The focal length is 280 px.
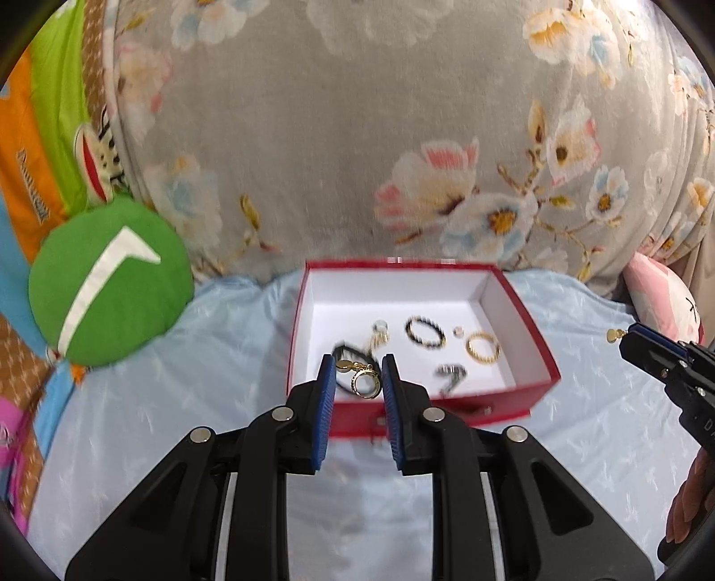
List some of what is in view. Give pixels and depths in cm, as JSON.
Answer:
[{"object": "red box", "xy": [469, 402], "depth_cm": 25.7}]

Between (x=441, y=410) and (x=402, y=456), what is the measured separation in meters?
0.020

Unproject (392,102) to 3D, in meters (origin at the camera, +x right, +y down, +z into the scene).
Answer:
(0.050, -0.271, 0.327)

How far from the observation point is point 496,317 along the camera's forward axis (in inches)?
17.05

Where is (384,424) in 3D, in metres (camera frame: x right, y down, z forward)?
(0.030, 0.147, 0.277)

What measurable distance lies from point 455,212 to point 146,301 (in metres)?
0.589

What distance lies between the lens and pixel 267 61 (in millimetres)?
270

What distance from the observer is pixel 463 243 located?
530 millimetres

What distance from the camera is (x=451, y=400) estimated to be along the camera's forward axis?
25.1cm

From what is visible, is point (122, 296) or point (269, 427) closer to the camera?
point (269, 427)

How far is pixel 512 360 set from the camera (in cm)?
37.2

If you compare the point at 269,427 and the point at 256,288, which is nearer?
the point at 269,427

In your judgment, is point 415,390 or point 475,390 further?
point 475,390

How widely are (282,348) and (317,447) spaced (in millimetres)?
350

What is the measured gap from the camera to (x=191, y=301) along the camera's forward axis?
48.2 cm

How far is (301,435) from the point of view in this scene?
0.072 meters

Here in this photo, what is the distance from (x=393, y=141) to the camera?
0.372 meters

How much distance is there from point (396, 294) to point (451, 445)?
0.418 m
